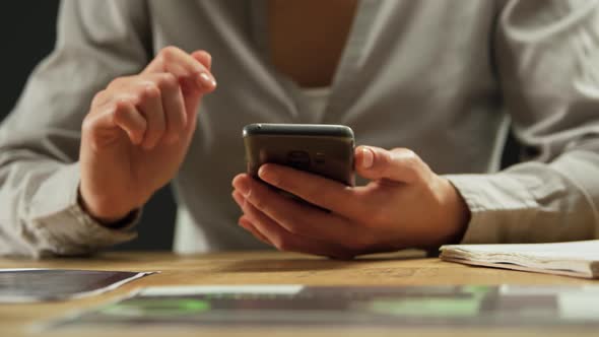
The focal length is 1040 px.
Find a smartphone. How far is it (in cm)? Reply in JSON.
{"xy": [302, 148], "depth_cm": 68.5}
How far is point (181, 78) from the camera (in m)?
0.783
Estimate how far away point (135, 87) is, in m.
0.762
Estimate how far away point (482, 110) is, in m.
1.006
